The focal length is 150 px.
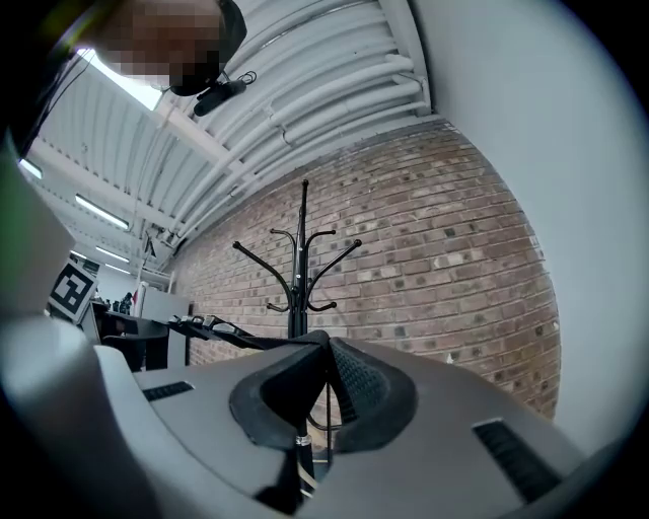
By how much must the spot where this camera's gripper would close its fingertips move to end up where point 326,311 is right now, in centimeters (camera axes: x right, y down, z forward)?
(0.2, 17.3, 56.3)

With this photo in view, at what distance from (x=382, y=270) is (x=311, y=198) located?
67.4 centimetres

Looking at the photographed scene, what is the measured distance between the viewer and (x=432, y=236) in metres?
0.564

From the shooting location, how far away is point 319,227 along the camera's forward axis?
2.801 feet

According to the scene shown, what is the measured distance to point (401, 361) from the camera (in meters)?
0.065

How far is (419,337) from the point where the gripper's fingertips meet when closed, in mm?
548

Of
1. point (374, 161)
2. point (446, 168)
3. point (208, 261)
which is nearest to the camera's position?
point (446, 168)

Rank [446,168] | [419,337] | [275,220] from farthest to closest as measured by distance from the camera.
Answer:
[275,220] > [446,168] > [419,337]

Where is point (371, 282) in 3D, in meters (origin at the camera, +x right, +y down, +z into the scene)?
(0.186, 0.087, 0.624)

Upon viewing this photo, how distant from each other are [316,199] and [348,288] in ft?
2.031

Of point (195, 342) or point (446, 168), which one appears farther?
point (195, 342)

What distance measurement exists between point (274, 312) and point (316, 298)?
0.281 metres

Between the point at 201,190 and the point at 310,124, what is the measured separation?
4.154 feet

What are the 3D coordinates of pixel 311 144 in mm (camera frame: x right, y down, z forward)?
(-118, -899, 1002)

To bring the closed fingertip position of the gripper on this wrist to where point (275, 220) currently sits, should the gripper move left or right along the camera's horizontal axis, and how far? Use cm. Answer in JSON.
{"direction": "left", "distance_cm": 37.7}

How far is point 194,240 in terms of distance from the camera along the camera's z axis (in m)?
2.060

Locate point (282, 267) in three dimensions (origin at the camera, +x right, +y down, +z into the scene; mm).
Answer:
(-265, 33, 884)

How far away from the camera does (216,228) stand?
165.4 centimetres

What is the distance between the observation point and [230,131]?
107.5 centimetres

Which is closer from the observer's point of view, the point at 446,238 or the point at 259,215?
the point at 446,238

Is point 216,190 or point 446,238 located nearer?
point 446,238

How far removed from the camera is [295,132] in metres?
0.896

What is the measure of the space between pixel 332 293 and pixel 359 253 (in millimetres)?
220

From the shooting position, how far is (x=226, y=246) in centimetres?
133.0

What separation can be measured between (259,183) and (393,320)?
1.666 m

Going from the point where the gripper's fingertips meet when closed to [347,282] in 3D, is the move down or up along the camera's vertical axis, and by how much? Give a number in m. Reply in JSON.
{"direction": "down", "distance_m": 0.039}

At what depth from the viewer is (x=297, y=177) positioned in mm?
1159
